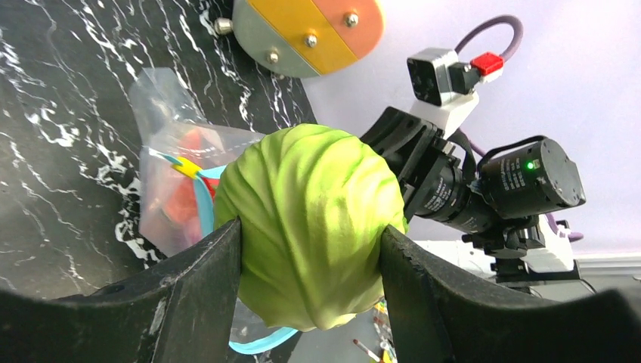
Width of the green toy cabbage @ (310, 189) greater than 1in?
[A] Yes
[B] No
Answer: A
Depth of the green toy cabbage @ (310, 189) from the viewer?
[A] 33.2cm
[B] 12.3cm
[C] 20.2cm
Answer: B
